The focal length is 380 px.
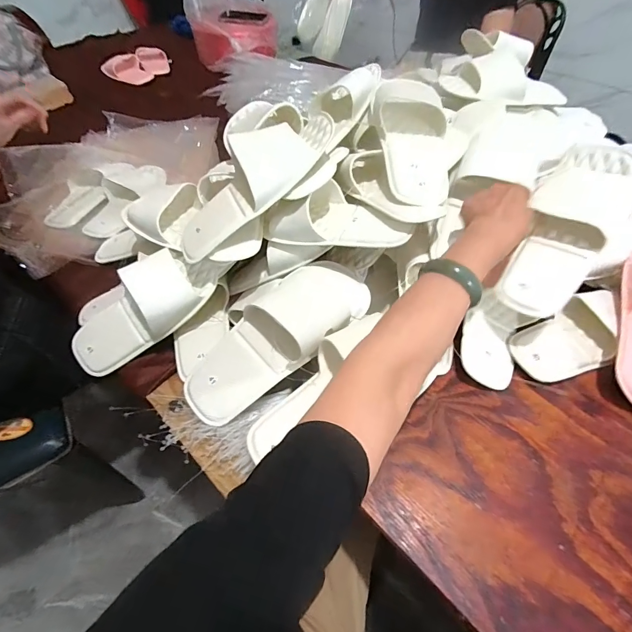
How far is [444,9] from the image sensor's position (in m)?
1.28

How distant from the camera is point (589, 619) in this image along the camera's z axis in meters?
0.34

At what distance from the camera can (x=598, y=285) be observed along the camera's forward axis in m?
0.57

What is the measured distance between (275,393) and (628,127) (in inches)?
82.47

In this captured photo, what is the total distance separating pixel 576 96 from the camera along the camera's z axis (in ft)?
6.04

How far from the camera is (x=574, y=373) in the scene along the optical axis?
1.575ft

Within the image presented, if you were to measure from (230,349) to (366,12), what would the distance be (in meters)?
2.61

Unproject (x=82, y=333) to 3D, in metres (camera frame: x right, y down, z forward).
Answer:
(-0.355, 0.026, 0.572)

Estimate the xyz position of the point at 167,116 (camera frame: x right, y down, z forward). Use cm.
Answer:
(-44.1, -59.3, 111.7)

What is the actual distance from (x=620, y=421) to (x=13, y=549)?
139.7 cm

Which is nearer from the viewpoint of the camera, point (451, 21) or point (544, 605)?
point (544, 605)

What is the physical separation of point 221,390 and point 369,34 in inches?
104.91

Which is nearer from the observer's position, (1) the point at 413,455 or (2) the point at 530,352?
(1) the point at 413,455

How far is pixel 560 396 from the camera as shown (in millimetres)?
474

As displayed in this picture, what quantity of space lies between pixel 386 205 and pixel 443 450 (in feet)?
1.03

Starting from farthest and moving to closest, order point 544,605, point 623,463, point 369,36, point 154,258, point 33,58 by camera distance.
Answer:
1. point 369,36
2. point 33,58
3. point 154,258
4. point 623,463
5. point 544,605

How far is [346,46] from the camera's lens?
239.0 cm

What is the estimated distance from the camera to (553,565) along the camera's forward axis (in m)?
0.36

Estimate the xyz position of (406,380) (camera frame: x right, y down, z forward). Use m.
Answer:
(0.074, 0.053, 0.308)

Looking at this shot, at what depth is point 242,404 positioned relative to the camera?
48.8 centimetres

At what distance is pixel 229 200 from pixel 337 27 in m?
1.46

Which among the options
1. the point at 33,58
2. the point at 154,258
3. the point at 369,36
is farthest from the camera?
the point at 369,36
